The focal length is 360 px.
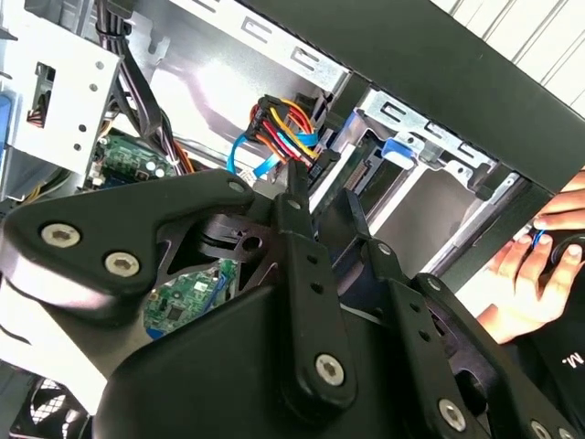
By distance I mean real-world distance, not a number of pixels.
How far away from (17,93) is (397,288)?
17.0 cm

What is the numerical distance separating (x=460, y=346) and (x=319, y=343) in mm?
58

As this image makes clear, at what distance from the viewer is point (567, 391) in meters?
0.54

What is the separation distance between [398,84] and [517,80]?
2.11 inches

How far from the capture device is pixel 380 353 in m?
0.09

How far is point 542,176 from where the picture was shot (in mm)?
183

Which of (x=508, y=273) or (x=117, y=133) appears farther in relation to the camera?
(x=508, y=273)

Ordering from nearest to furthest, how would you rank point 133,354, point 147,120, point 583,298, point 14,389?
point 133,354
point 147,120
point 14,389
point 583,298

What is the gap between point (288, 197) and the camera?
126 millimetres

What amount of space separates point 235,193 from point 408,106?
0.314 ft

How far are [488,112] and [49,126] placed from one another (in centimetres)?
19.8

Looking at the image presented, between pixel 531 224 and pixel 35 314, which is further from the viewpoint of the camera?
pixel 531 224

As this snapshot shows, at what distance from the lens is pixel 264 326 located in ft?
0.25

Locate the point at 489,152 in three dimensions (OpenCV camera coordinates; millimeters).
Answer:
(96, -32, 174)

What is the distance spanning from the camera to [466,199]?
9.07 inches

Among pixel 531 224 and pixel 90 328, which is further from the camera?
pixel 531 224

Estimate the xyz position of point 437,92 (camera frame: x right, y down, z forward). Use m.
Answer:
(0.064, -0.054, 0.157)

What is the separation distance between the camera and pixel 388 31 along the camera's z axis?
14.3cm

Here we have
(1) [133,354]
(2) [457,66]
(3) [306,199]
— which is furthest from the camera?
(2) [457,66]

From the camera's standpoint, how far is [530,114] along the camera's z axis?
0.17 metres

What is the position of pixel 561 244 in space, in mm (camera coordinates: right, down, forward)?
(293, 29, 388)

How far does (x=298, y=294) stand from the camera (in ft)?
0.26

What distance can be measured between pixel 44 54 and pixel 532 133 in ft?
0.71
